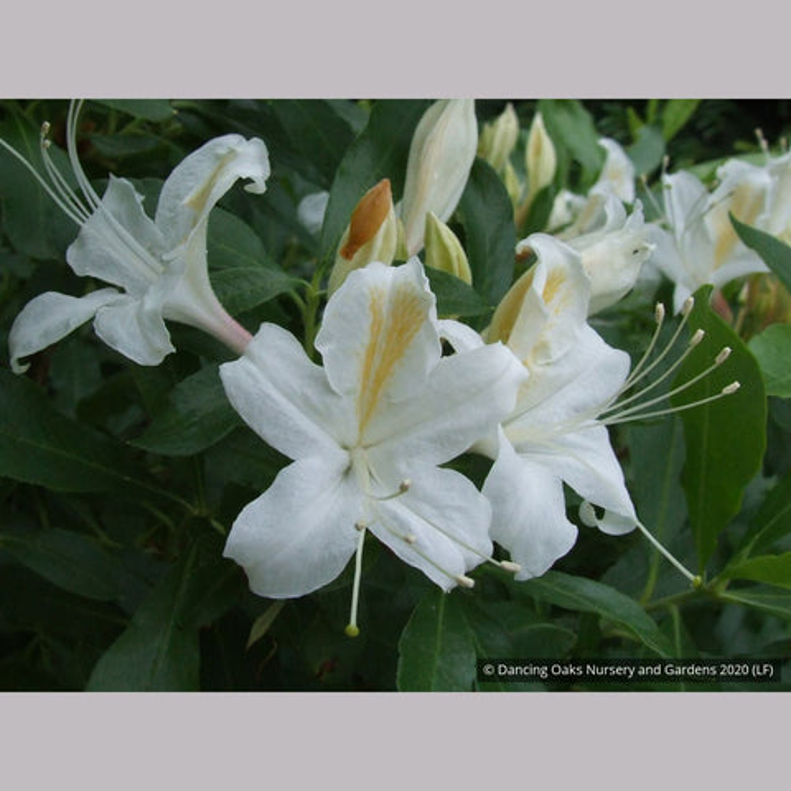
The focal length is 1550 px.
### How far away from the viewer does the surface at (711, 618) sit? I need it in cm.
38.0 centimetres

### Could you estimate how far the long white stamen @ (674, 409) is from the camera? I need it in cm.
29.3 centimetres

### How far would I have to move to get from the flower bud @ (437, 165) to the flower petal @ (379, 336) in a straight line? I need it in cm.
6.1 centimetres

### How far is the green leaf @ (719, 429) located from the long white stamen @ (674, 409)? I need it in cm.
1.9 centimetres

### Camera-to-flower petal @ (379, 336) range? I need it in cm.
26.3 centimetres

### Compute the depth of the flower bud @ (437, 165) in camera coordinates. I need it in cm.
31.1 centimetres

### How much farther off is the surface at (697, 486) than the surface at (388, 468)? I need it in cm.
4.9 centimetres

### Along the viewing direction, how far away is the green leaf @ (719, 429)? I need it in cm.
30.7 centimetres

